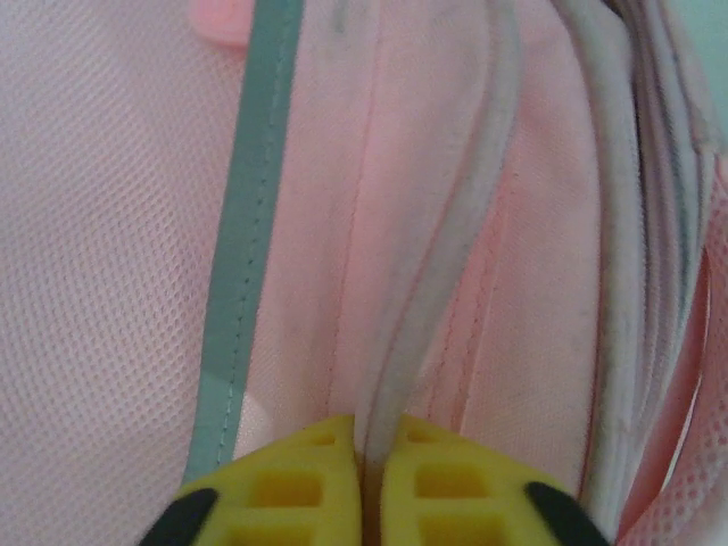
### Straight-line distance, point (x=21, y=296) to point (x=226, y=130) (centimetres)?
6.3

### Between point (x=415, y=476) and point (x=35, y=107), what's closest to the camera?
point (x=415, y=476)

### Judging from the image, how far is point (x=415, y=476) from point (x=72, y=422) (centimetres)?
8.2

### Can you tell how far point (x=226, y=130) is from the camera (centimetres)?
11.4

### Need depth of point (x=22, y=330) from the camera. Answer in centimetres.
10.4

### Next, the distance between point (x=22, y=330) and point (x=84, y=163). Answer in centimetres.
4.3

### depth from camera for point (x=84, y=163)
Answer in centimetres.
11.0

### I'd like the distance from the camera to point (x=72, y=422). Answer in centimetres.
10.2

